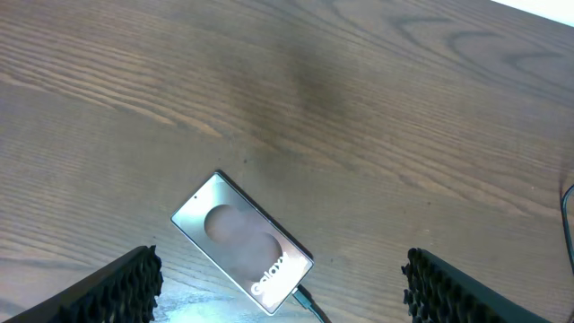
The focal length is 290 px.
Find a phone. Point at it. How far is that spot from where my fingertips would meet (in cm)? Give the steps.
Where the fingertips would meet: pixel (286, 264), depth ≈ 9.5 cm
Phone: pixel (226, 224), depth ≈ 34.7 cm
Ahead = object depth - fingertip depth = 34.7 - 9.5 = 25.2 cm
Right of the fingertips ≈ -7.4 cm
Down from the fingertips ≈ 4.1 cm
Distance = sqrt(ahead^2 + right^2 + down^2) = sqrt(25.2^2 + (-7.4)^2 + 4.1^2) = 26.6 cm
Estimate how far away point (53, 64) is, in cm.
36.0
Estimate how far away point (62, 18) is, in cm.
37.5
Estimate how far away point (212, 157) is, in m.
0.365
